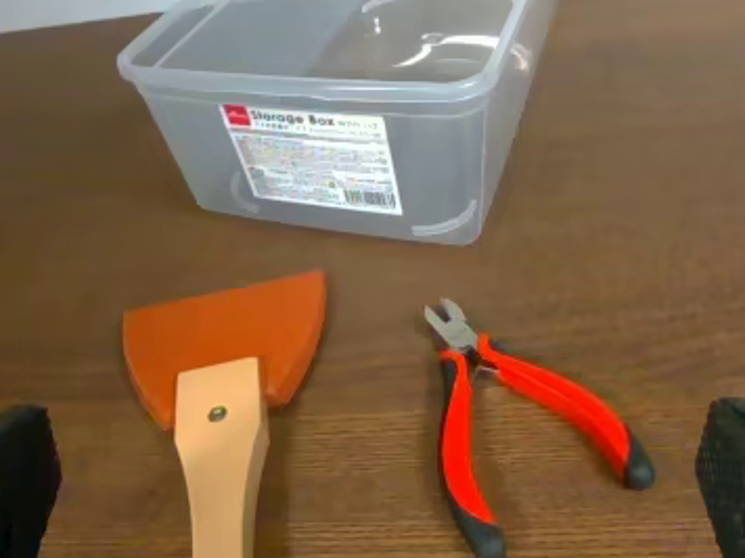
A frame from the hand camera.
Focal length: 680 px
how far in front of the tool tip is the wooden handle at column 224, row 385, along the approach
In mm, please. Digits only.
143
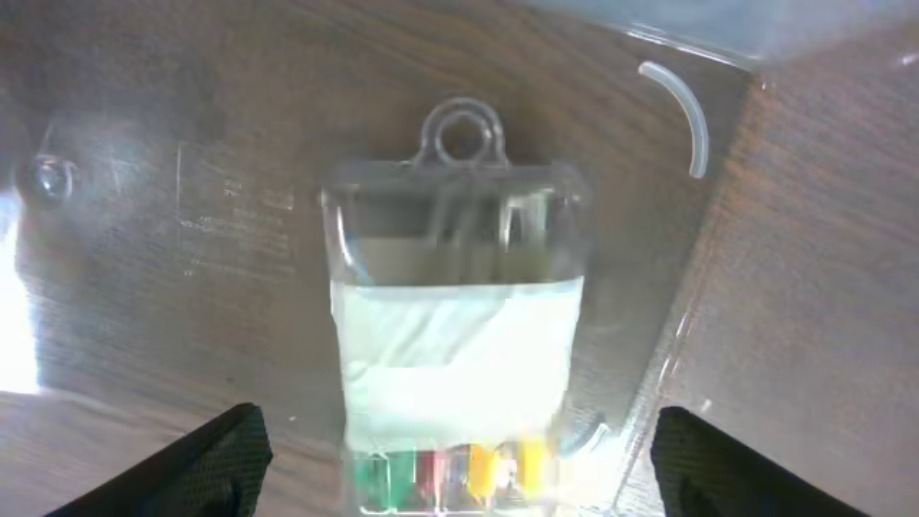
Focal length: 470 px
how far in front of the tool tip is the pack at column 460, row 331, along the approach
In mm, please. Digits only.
30
